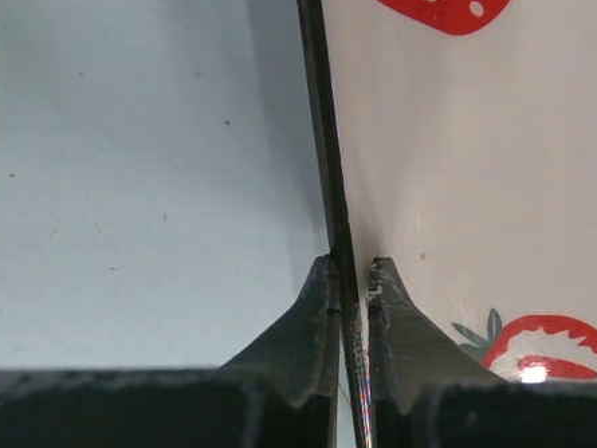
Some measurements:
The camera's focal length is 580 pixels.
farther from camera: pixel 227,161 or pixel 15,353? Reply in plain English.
Of pixel 227,161 and pixel 15,353, the one with the larger depth is pixel 15,353.
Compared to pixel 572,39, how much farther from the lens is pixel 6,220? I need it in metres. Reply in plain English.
Measured from the camera, pixel 6,220 sits behind pixel 572,39 by 0.036 m.
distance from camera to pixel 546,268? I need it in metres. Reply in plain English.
Pixel 546,268 sits 0.156 m from the camera.
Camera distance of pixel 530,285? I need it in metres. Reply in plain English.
Measured from the camera, pixel 530,285 is 0.158 m away.
